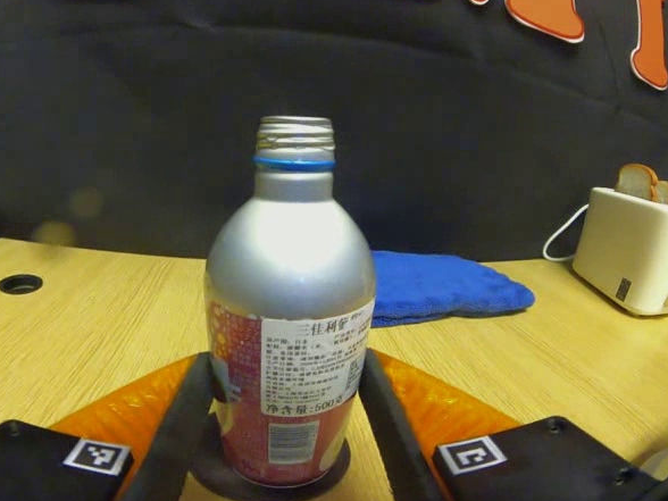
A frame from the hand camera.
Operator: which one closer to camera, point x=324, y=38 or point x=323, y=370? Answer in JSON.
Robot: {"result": "point x=323, y=370"}
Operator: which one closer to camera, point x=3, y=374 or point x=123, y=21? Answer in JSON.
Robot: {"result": "point x=3, y=374"}
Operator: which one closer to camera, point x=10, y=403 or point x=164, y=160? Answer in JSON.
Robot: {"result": "point x=10, y=403"}
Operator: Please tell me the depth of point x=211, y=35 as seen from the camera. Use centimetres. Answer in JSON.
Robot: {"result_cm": 31}
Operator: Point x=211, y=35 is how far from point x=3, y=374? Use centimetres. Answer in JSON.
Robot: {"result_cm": 42}
